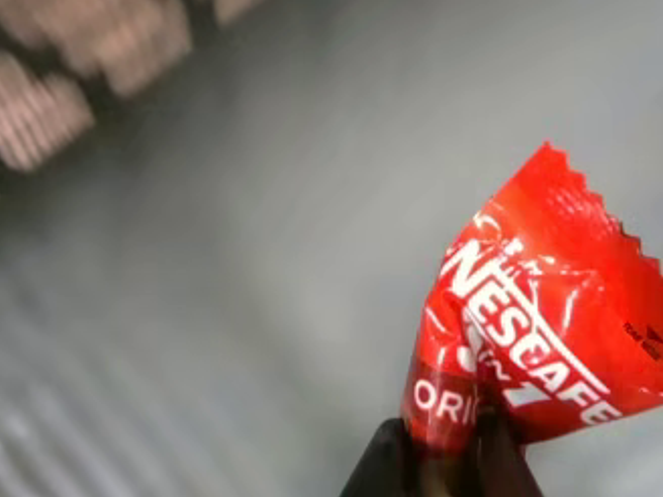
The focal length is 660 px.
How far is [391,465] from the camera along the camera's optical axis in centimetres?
7.7

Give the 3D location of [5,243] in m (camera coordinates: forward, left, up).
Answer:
(0.231, 0.103, 0.002)

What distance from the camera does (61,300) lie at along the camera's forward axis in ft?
0.76

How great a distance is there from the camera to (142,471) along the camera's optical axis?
0.773ft

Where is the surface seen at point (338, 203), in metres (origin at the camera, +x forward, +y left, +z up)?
(0.224, -0.003, 0.015)

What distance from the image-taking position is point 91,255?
9.07 inches

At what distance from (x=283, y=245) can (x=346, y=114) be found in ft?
0.16

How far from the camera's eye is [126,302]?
23.1 cm

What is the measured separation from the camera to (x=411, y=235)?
0.22 m

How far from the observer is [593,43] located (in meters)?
0.21

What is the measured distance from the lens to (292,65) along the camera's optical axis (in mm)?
219

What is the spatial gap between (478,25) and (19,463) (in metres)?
0.21

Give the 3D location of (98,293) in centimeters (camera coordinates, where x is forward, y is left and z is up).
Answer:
(23.2, 7.4, -1.4)

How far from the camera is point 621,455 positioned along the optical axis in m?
0.22

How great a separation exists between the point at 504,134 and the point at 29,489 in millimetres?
198

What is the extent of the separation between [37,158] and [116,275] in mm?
44

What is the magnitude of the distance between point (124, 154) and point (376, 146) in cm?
8.1

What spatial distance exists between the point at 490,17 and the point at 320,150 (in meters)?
0.07
